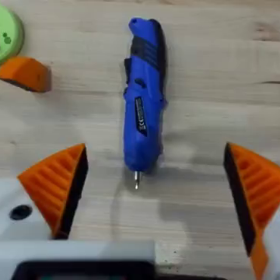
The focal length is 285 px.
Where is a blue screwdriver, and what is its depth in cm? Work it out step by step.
Pixel: (145, 93)
Edges: (141, 172), (147, 19)
Size in the image = √((147 − 141)² + (172 − 19)²) = 153 px
Real size ≈ 20.0 cm
Depth = focal length × real size / size in the image = 285 × 20.0 / 153 = 37.3 cm
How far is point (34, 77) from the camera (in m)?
0.369
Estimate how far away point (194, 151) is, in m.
0.400
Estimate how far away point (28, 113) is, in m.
0.409
